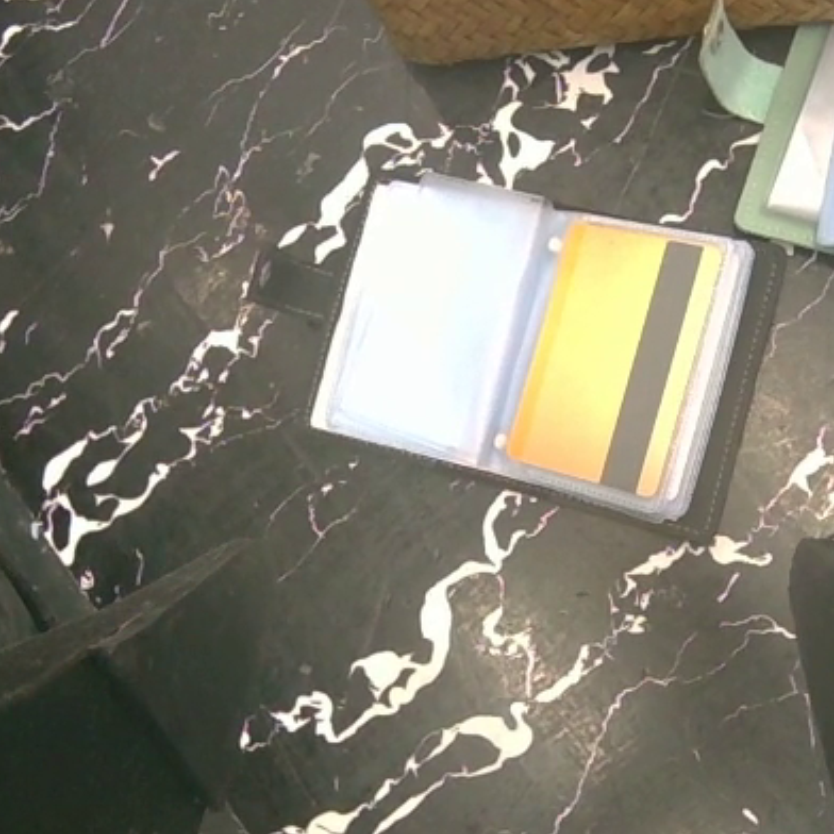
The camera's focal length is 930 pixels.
1. What distance is there between the yellow-orange card at [598, 407] and the card holder at [537, 322] (cm)? Number only.
3.9
2. Need to know how long the card holder at [537, 322] is before moving on. Use cm. Number only.
14.6
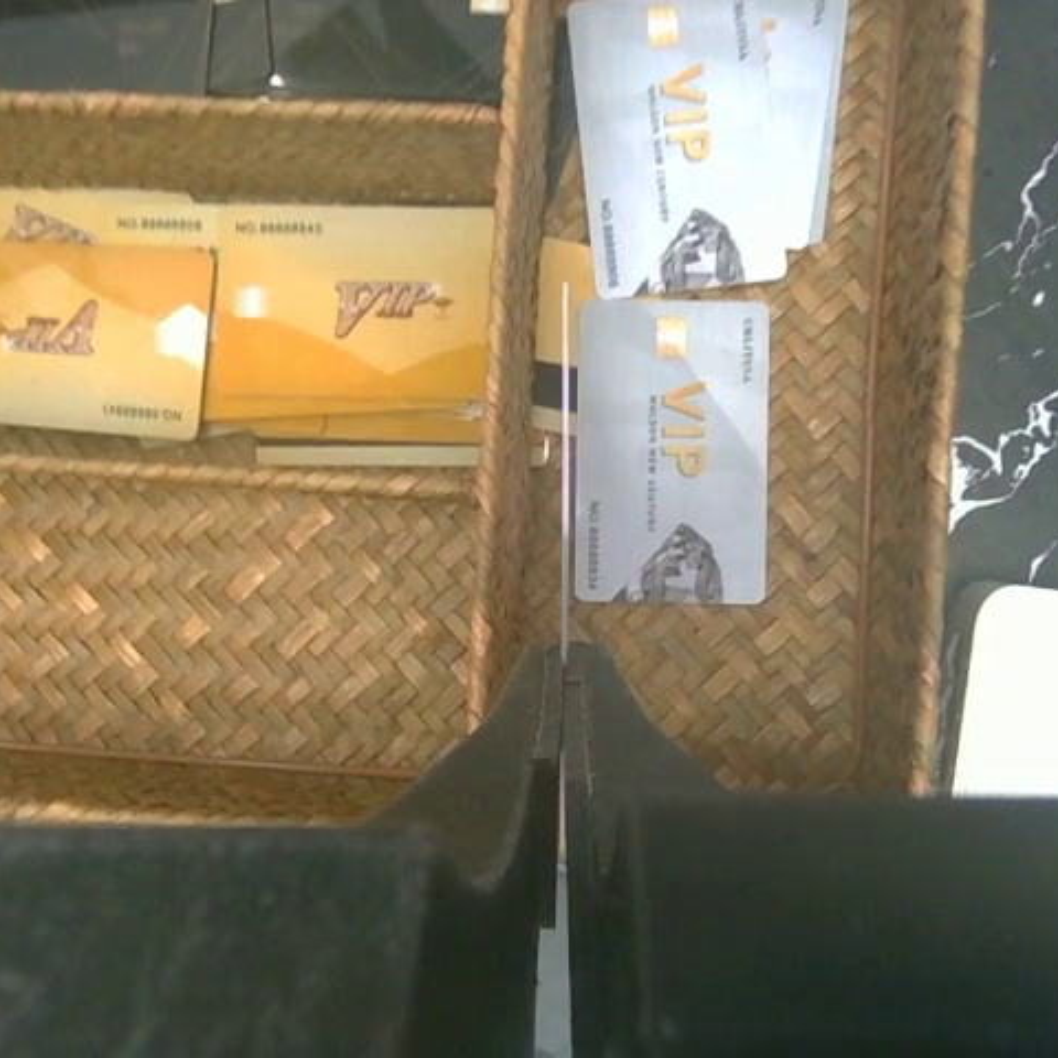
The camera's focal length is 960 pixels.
3. Need to know how long the card at [677, 353] is before moving on. Use cm. Number only.
8.4
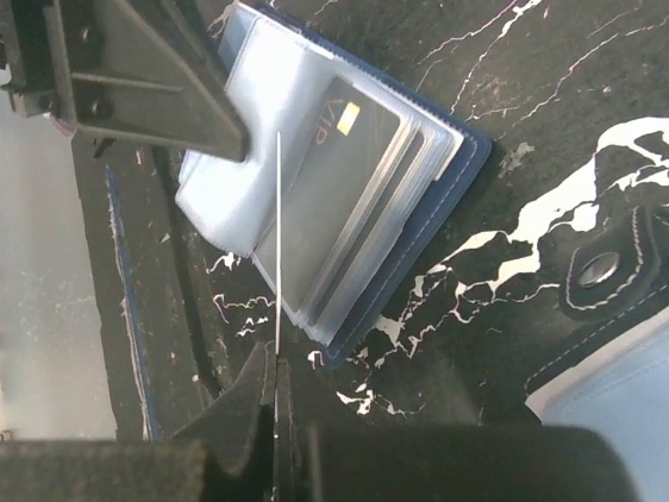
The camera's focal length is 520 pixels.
4. Need to know how long the black credit card at [360, 125] is before moving on. Use cm. Number only.
7.7
